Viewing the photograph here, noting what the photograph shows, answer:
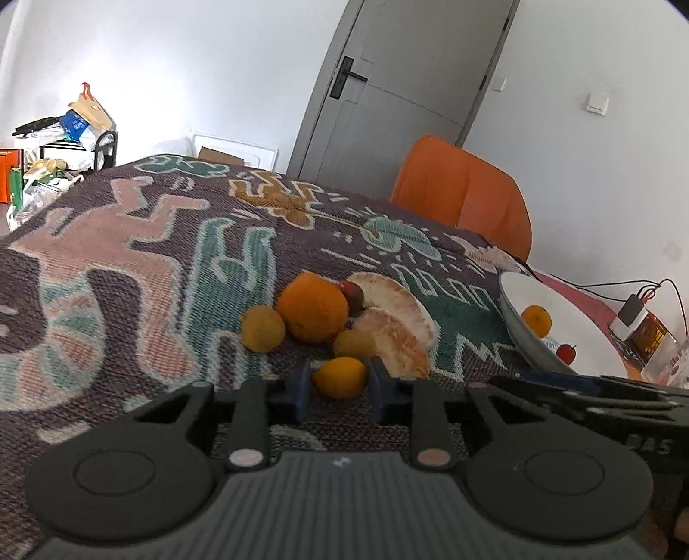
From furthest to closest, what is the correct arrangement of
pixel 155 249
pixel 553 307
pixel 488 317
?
pixel 553 307 > pixel 488 317 > pixel 155 249

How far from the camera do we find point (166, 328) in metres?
0.166

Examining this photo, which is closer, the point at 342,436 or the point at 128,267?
the point at 342,436

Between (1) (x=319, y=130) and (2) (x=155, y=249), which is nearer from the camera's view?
(2) (x=155, y=249)

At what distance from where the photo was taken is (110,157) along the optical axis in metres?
1.308

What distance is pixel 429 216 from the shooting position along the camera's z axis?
0.781 meters

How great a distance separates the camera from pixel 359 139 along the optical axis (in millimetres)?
1570

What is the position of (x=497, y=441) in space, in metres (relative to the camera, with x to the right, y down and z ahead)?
(0.036, 0.035, 0.060)

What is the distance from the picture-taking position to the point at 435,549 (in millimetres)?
36

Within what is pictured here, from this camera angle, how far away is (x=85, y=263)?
0.567 ft

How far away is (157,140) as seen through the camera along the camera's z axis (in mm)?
1378

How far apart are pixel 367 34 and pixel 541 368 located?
167.1 cm

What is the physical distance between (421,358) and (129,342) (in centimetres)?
17.9

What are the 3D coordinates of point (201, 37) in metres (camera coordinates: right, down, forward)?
(-0.691, -1.243, 1.114)

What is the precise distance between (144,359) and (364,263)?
0.712 feet

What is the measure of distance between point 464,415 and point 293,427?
0.089 meters

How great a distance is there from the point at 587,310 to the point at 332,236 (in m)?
0.597

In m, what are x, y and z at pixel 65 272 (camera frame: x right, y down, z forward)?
(-0.188, -0.010, 0.158)

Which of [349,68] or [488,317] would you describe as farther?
[349,68]

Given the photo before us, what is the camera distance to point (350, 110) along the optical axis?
1.473 metres

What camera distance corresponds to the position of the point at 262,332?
17.2 centimetres

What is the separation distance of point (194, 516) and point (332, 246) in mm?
291

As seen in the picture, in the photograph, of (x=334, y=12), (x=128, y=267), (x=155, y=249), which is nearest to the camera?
(x=128, y=267)
